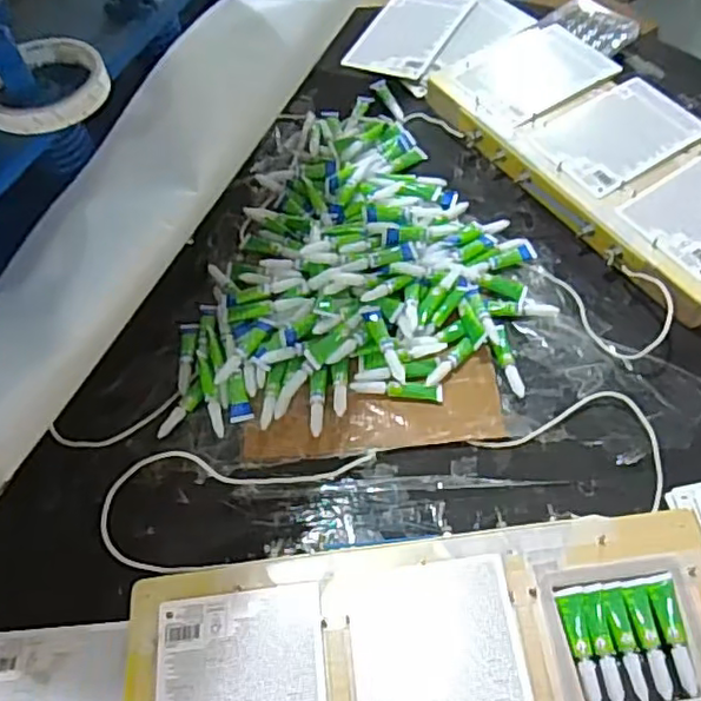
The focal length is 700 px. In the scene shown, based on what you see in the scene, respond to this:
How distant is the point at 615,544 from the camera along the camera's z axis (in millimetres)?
504

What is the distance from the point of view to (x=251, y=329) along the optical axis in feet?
2.17

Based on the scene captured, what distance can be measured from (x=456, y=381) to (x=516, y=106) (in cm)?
35.9

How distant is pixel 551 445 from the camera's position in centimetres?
59.4

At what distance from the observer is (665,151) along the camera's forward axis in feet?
2.39

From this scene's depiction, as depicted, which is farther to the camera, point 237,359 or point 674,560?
point 237,359

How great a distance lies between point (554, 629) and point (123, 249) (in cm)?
41.9

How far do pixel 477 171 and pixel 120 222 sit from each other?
0.42 meters

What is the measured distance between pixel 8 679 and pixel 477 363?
45.0 centimetres

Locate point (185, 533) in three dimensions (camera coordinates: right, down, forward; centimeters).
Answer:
(-13.6, 15.1, 57.7)

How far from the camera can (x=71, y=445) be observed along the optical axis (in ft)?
2.03

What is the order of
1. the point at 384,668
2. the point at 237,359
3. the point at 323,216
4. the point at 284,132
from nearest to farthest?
the point at 384,668, the point at 237,359, the point at 323,216, the point at 284,132

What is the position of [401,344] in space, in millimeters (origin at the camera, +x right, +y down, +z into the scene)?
(46, -5, 632)

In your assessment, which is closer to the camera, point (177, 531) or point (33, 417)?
point (33, 417)

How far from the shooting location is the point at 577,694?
45.2 centimetres

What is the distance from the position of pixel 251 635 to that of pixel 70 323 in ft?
0.84

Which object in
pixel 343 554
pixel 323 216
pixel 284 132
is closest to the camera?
pixel 343 554

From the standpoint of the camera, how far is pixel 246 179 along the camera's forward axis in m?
0.80

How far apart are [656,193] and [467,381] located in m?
0.28

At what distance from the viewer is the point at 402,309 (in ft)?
2.12

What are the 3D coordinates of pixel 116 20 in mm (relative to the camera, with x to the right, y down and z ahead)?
(-187, -263, 591)

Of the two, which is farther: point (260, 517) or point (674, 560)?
point (260, 517)

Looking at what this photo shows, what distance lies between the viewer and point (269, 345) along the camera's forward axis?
644 millimetres
